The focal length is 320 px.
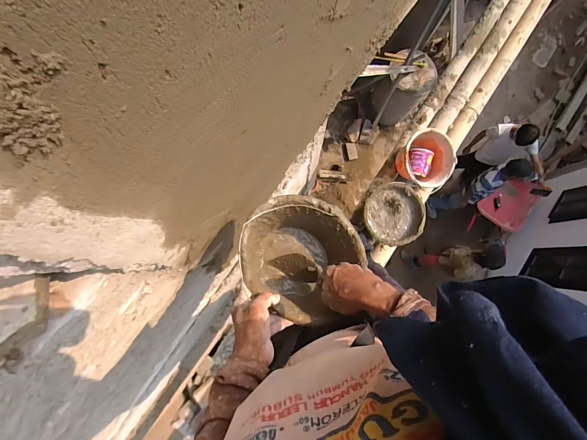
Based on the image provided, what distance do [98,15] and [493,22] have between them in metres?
1.873

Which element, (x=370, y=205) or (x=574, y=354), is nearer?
(x=574, y=354)

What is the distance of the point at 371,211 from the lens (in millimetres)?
1308

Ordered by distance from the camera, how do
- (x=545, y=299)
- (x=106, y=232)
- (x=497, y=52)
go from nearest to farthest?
(x=545, y=299), (x=106, y=232), (x=497, y=52)

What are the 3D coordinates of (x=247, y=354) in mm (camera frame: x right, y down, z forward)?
(-68, 204, 495)

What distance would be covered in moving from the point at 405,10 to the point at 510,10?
844mm

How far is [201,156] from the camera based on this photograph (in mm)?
429

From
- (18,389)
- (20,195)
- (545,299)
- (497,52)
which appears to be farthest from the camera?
(497,52)

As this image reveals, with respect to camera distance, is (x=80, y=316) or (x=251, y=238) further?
(x=251, y=238)

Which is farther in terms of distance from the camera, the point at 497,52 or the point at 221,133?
the point at 497,52

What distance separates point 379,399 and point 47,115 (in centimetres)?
31.5

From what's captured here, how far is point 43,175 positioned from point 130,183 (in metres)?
0.097

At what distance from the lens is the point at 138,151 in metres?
0.303

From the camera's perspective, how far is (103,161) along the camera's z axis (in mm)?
272

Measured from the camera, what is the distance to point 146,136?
30.0cm

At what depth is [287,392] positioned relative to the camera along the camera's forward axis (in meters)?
0.343

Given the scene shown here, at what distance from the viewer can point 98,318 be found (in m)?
0.511

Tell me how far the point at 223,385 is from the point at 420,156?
121.7 cm

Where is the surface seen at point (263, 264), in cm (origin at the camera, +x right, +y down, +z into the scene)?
(-6.9, 10.3, 75.9)

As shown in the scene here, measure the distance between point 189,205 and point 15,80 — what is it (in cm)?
32.7

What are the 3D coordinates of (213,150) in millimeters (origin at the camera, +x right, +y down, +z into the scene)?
(-109, -97, 448)

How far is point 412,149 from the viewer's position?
1370 millimetres

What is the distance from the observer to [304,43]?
1.595ft
